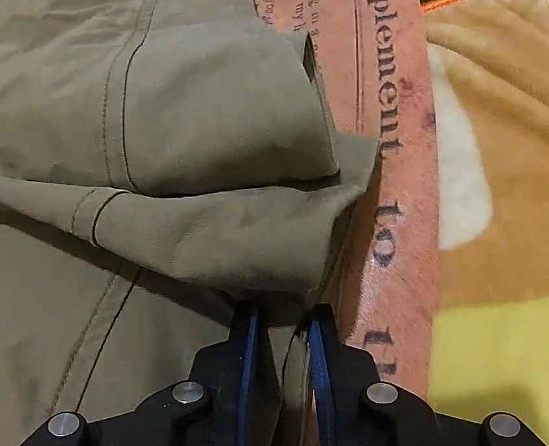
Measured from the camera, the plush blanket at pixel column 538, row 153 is 0.145 meters away.
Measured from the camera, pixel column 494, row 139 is 0.149 meters away.
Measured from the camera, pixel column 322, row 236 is 0.113 meters away.
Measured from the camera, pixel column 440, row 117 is 0.155 meters away.
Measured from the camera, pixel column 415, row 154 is 0.146 meters away.
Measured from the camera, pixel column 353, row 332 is 0.116 meters away.
